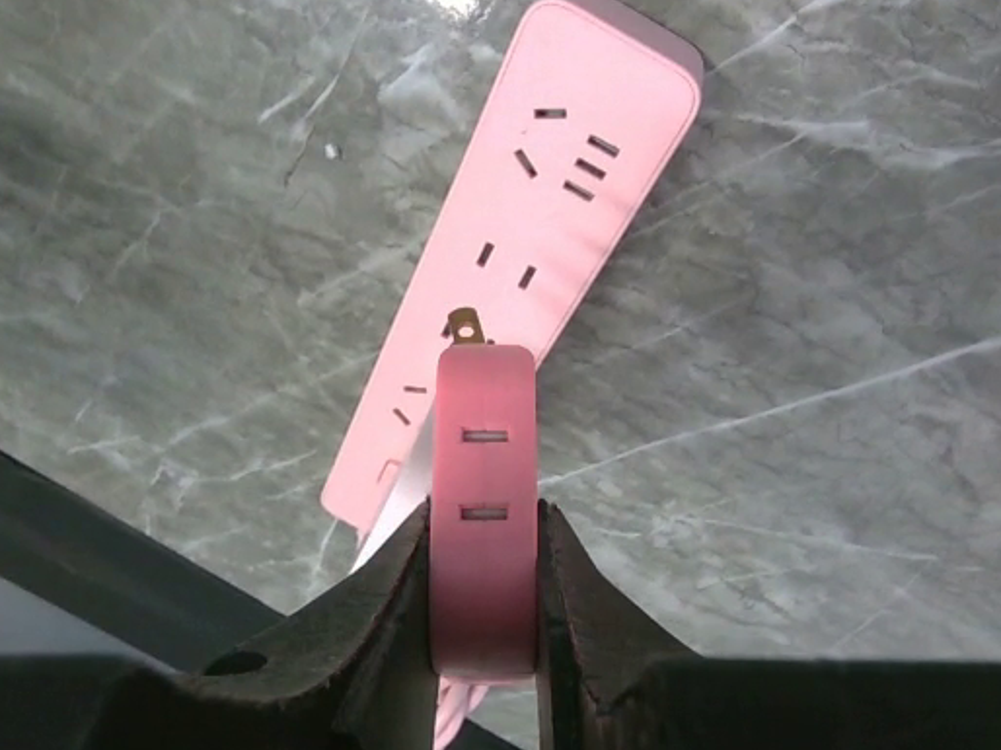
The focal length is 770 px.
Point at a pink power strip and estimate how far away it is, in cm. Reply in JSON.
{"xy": [594, 100], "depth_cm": 17.2}
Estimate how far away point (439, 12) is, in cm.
19.5
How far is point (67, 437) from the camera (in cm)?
35.5
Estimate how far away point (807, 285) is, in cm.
21.8
